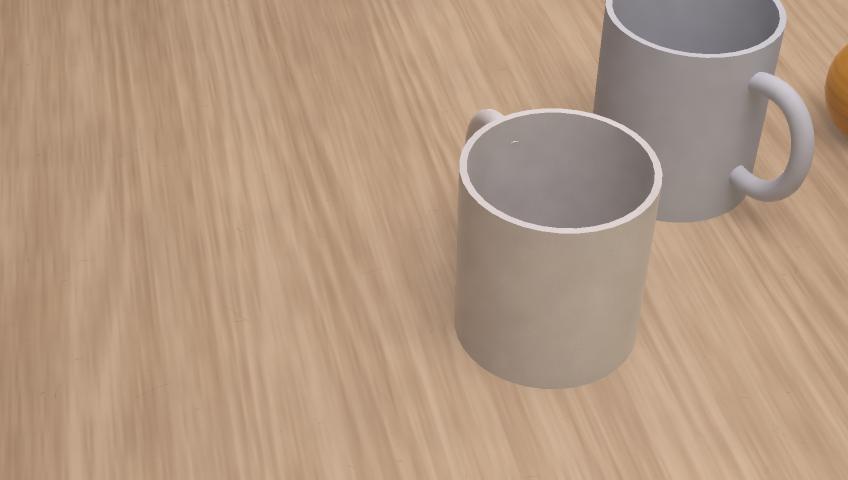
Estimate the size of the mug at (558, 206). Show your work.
True size: about 11.7 cm
Opposite edges: (552, 388), (562, 109)
Size in the image = sqrt((562 - 552)^2 + (388 - 109)^2) = 279 px
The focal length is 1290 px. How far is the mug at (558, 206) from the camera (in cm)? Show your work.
Depth = focal length * true size / size in the image = 1290 * 11.7 / 279 = 54.1 cm
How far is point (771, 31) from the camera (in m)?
0.602
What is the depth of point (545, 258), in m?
0.494
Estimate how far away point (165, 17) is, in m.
0.759
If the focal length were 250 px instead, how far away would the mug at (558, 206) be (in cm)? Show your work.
Depth = focal length * true size / size in the image = 250 * 11.7 / 279 = 10.5 cm
